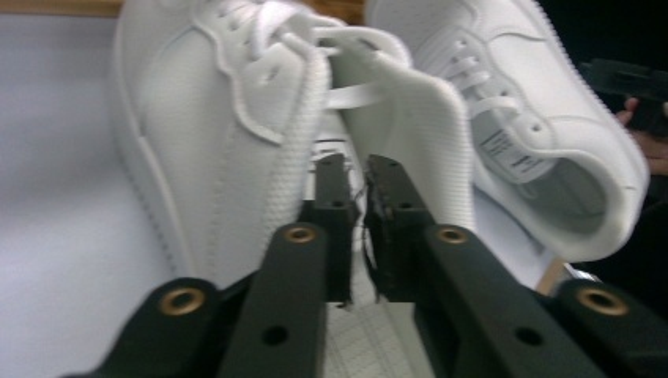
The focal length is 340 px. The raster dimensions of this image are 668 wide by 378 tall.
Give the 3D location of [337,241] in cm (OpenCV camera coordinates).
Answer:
(0.1, 1.3, 8.5)

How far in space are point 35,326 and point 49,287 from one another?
1.3cm

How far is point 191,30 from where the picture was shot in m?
0.129

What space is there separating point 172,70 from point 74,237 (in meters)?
0.075

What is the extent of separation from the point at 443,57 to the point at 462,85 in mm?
27

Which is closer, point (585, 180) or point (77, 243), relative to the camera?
point (77, 243)

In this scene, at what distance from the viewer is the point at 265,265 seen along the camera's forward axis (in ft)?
0.220

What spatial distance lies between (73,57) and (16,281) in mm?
115

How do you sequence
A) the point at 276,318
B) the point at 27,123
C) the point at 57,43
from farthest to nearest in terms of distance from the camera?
the point at 57,43
the point at 27,123
the point at 276,318

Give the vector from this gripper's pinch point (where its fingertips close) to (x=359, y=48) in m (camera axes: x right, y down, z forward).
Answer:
(0.000, -0.059, 0.011)

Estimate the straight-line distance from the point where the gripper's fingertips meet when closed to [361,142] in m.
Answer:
0.041

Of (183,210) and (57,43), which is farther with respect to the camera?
(57,43)

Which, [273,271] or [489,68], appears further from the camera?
[489,68]

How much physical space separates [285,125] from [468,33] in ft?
0.661

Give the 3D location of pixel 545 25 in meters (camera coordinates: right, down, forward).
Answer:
(0.156, -0.121, 0.250)

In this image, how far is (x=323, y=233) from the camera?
77 mm

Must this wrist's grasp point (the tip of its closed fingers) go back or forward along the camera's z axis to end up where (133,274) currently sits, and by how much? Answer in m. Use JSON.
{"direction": "forward", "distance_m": 0.021}

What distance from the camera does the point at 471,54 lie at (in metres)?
0.240

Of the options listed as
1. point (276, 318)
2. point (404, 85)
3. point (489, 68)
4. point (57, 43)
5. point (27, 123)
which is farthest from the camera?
point (489, 68)

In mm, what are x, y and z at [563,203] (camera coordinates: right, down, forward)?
(192, 12, 284)

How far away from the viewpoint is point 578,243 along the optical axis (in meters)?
0.248

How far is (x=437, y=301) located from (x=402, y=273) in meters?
0.014

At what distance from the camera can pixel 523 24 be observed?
0.242 meters

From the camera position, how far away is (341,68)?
5.51 inches

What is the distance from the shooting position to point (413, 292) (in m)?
0.085

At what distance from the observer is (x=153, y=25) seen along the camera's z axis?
141 mm

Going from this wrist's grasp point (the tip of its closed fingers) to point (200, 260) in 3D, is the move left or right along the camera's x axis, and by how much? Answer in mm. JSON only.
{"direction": "left", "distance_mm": 55}
